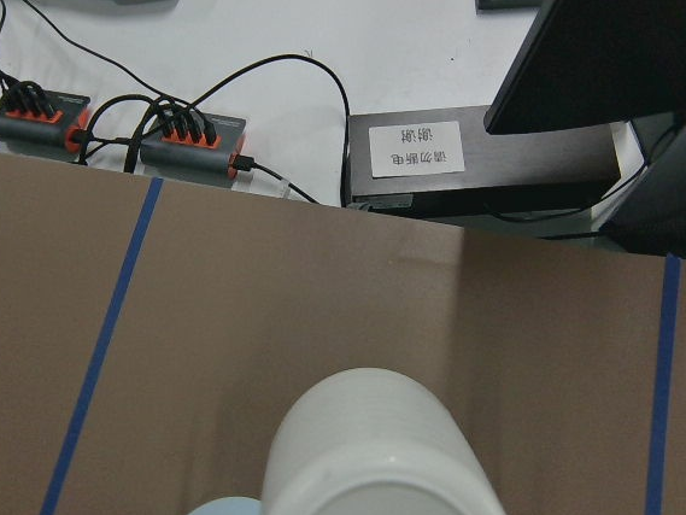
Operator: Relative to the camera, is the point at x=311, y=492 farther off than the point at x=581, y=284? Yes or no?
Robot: No.
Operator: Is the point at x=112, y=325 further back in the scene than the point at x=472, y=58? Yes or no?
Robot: No.
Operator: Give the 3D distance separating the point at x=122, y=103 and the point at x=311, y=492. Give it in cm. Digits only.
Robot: 55.7
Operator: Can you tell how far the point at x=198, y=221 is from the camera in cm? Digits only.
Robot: 44.4
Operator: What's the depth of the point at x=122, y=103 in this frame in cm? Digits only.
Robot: 59.7
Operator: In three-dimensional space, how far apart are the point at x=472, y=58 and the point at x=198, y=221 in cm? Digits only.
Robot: 34.5
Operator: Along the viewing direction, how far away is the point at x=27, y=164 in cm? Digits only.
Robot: 46.7
